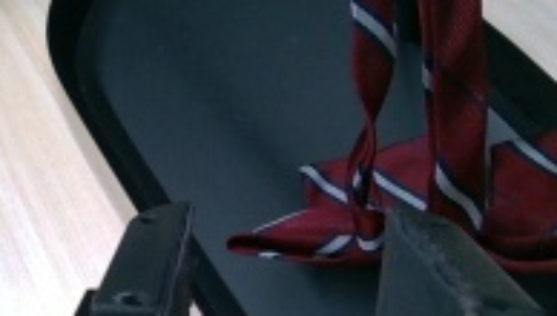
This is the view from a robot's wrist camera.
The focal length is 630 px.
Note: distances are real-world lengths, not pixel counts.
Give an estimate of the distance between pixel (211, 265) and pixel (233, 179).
roughly 41 mm

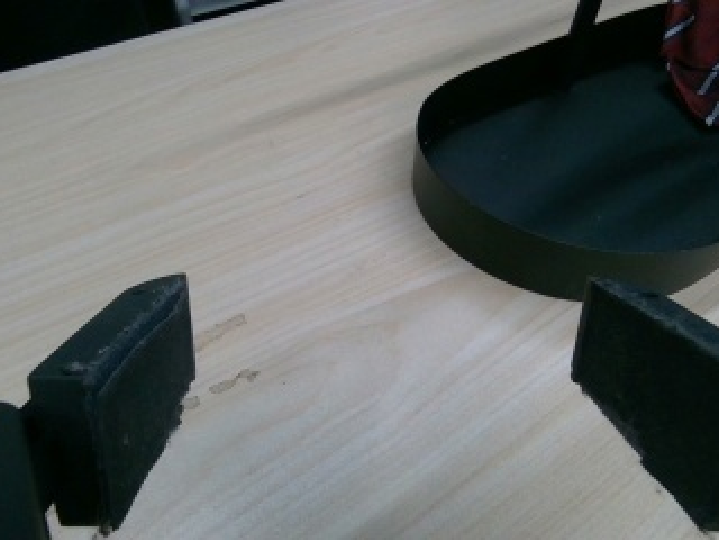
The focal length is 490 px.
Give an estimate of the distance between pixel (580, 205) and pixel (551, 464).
roughly 132 mm

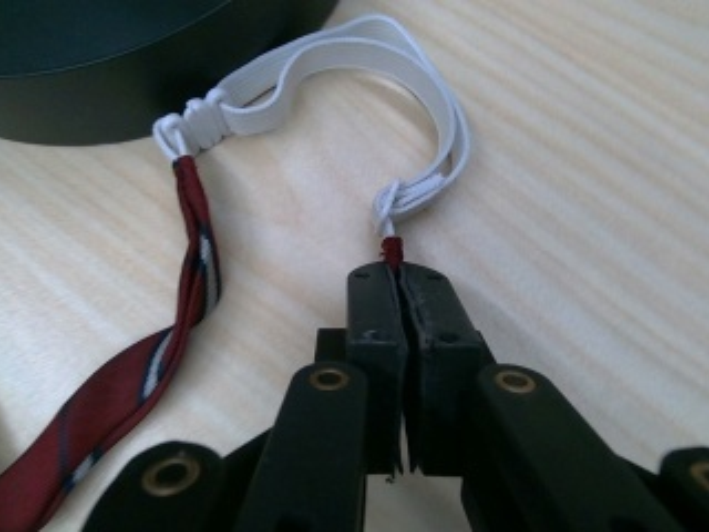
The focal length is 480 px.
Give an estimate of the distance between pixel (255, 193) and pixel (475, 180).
roughly 57 mm

